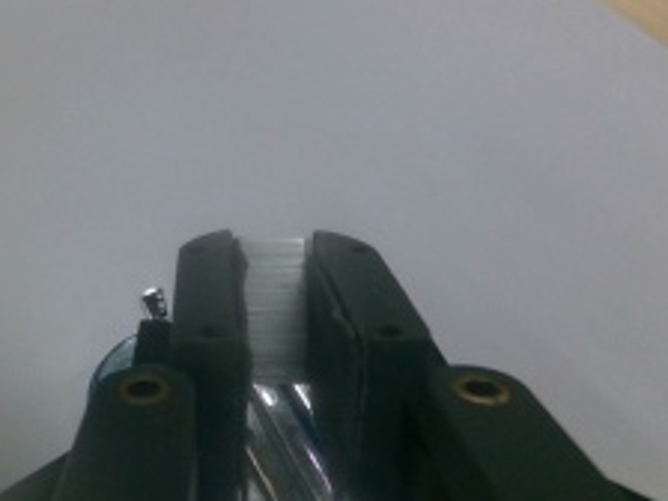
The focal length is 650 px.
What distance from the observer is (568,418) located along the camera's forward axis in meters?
0.174

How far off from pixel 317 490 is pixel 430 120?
15.2cm

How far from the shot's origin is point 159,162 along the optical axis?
0.204 meters

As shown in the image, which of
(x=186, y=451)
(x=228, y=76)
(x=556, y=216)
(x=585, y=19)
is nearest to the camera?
(x=186, y=451)

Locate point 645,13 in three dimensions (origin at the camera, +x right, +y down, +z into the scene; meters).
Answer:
(0.127, -0.099, 0.295)

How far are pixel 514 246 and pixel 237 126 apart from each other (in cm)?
9.4

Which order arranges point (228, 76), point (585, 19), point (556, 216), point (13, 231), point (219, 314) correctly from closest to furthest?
point (219, 314)
point (13, 231)
point (556, 216)
point (228, 76)
point (585, 19)

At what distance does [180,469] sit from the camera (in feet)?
0.187

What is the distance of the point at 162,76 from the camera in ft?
0.739

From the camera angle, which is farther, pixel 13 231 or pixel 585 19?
pixel 585 19

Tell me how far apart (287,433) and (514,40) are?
19.2 centimetres

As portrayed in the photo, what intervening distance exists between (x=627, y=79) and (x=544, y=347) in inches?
4.34

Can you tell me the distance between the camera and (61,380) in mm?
163

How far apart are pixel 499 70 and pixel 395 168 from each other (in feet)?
0.194

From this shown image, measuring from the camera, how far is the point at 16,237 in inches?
7.28

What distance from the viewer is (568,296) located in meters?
0.193

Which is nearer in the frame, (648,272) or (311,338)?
(311,338)

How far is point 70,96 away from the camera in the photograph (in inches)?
8.51

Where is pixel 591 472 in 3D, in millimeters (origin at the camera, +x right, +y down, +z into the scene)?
(22, 20, 63)

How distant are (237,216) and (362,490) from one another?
5.06 inches

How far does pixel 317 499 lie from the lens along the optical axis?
98mm

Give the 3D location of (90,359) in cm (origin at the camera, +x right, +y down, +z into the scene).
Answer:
(-6.6, 3.0, 16.7)

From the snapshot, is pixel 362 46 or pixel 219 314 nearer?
pixel 219 314
